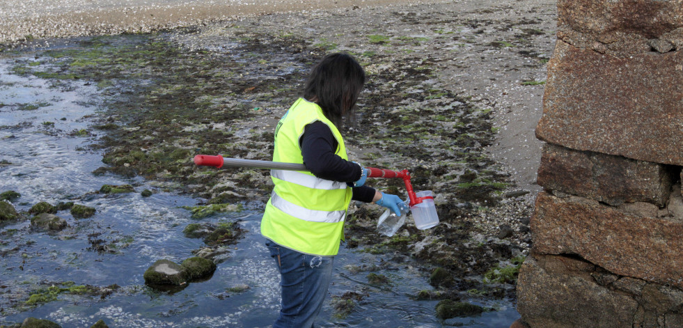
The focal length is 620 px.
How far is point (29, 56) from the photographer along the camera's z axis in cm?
1588

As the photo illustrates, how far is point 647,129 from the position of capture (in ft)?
11.1

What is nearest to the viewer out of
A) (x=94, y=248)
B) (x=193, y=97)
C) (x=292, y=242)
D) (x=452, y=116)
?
(x=292, y=242)

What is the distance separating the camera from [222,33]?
16766 mm

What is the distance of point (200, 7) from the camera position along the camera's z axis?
66.7 feet

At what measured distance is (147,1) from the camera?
70.4ft

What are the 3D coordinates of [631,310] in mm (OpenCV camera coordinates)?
(1713, 862, 3686)

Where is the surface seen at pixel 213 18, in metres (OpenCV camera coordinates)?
(-3.92, -4.45, 19.11)

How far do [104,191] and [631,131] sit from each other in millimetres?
6260

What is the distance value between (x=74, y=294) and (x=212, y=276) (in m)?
1.18

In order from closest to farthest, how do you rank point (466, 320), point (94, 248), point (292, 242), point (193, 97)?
1. point (292, 242)
2. point (466, 320)
3. point (94, 248)
4. point (193, 97)

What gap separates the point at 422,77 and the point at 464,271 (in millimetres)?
6253

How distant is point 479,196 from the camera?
6.88 meters

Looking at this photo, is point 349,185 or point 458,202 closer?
point 349,185

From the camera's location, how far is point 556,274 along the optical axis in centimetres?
390

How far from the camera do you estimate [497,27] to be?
46.8 feet

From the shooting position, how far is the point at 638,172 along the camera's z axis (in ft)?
11.5

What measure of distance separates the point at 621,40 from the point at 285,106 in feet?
25.1

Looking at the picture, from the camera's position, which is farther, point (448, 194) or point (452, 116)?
point (452, 116)

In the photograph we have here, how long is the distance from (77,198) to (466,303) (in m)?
4.97

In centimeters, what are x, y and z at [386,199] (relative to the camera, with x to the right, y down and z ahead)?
(29, 22, 396)

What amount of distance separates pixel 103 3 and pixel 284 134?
66.9ft

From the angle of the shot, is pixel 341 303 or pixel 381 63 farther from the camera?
pixel 381 63
